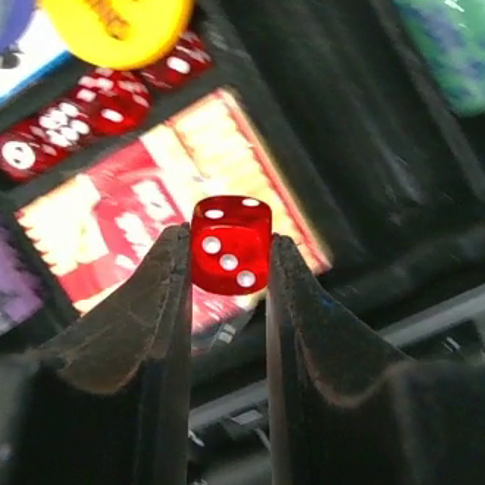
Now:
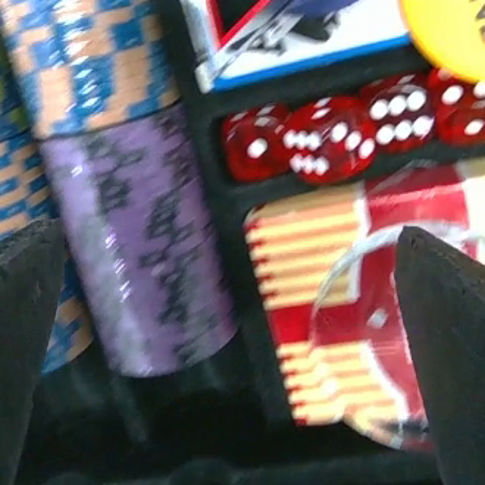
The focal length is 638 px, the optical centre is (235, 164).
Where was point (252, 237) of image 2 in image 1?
[22, 224]
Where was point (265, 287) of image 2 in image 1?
[47, 260]
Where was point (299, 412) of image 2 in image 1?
hidden
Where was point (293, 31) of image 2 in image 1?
out of view
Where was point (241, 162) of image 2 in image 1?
[7, 172]
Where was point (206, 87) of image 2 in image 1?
out of view
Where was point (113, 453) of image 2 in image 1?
hidden
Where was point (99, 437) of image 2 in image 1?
out of view
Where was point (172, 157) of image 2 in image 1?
out of view
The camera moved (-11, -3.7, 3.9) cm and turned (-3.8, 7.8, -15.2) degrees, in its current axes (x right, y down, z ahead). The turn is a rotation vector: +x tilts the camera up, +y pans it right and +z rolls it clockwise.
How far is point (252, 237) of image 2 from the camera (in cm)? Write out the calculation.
Same point in image 1: (22, 224)
Lens distortion: small
Without the rotation = (22, 224) rotated by (3.8, -7.8, 15.2) degrees = (-82, 111)
Shift in x = -82 − 252 = -334 px
Pixels from centre = -82 − 235 = -317 px
Depth = (focal length × move right − pixels from centre × move ahead) ÷ shift = (638 × (-11) − (-317) × 3.9) ÷ (-334) = (-7018 − (-1236.3)) ÷ (-334) = -5781.7 ÷ (-334) = 17.3 cm
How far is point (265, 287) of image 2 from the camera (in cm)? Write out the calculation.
Same point in image 1: (47, 260)
Lens distortion: small
Without the rotation = (47, 260) rotated by (3.8, -7.8, 15.2) degrees = (-64, 155)
Shift in x = -64 − 265 = -329 px
Pixels from centre = -64 − 235 = -299 px
Depth = (focal length × move right − pixels from centre × move ahead) ÷ shift = (638 × (-11) − (-299) × 3.9) ÷ (-329) = (-7018 − (-1166.1)) ÷ (-329) = -5851.9 ÷ (-329) = 17.8 cm
